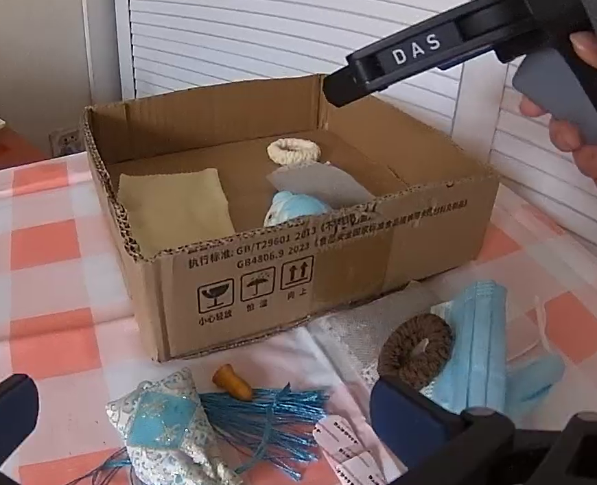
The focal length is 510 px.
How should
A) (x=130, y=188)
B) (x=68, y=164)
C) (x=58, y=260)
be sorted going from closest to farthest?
(x=58, y=260) → (x=130, y=188) → (x=68, y=164)

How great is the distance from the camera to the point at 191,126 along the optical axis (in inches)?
18.70

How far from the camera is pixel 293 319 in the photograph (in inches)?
12.24

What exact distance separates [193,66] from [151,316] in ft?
2.397

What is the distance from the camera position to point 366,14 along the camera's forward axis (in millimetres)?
623

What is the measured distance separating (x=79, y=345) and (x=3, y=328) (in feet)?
0.182

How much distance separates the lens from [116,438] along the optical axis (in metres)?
0.239

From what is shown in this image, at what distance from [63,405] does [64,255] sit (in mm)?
142

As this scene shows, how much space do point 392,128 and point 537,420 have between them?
0.273m

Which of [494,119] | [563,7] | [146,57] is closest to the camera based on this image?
[563,7]

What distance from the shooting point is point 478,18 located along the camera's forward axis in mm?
190

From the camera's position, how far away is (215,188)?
1.320 ft

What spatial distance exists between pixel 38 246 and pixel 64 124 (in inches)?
30.26

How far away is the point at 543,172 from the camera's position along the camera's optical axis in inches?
20.44

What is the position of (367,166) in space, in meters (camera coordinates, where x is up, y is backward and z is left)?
(0.070, -0.471, -0.065)

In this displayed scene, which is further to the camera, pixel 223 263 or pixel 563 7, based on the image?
pixel 223 263

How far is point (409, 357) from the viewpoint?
27.5 cm

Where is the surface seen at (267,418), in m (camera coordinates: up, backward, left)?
(-0.092, -0.257, 0.014)

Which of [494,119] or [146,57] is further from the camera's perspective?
[146,57]

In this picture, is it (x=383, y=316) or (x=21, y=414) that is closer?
(x=21, y=414)

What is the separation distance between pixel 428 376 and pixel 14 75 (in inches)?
38.03

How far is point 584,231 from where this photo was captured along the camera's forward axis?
51.0 cm

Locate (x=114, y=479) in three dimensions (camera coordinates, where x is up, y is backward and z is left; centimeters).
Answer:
(-11.7, -21.9, 8.6)
